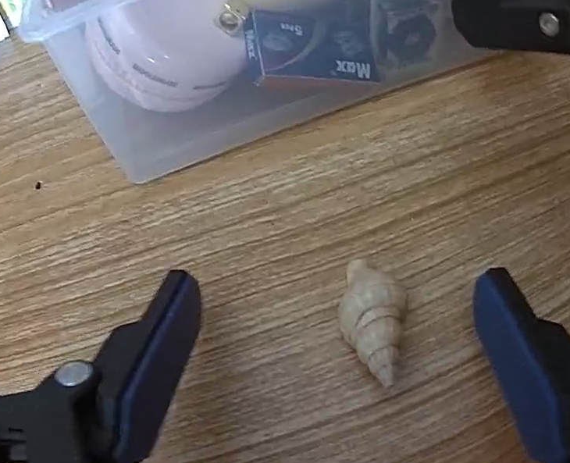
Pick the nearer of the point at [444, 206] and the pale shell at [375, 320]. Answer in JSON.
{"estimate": "pale shell at [375, 320]"}

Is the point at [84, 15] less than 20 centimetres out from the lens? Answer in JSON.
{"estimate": true}

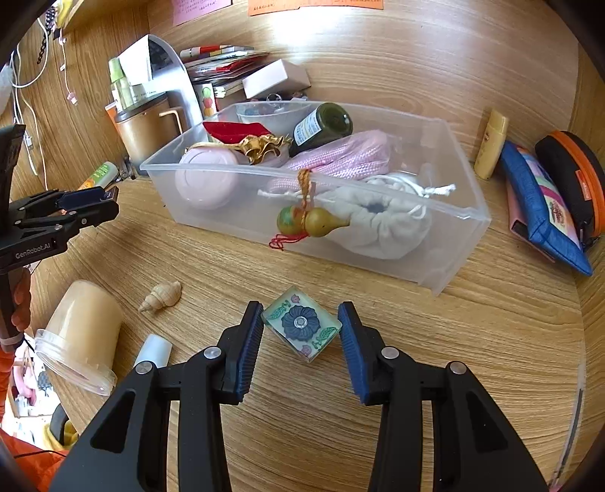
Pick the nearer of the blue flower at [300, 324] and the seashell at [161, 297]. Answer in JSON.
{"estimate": "blue flower"}

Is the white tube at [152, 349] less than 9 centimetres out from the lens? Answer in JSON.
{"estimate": false}

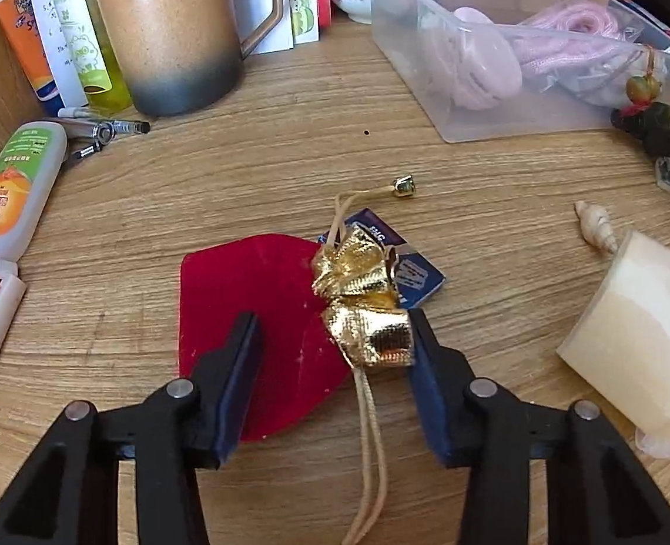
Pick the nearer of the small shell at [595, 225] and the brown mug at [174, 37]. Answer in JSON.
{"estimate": "small shell"}

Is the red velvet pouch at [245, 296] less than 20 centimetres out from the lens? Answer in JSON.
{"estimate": true}

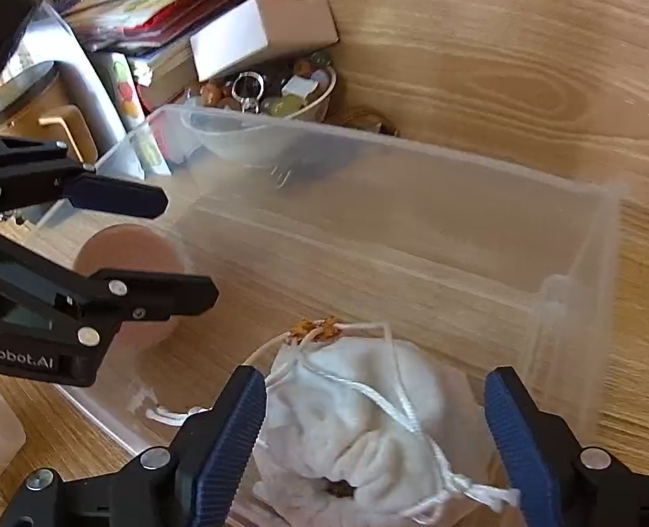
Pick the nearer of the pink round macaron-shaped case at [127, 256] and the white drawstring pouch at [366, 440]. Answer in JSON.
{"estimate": "white drawstring pouch"}

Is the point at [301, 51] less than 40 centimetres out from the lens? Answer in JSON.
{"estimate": true}

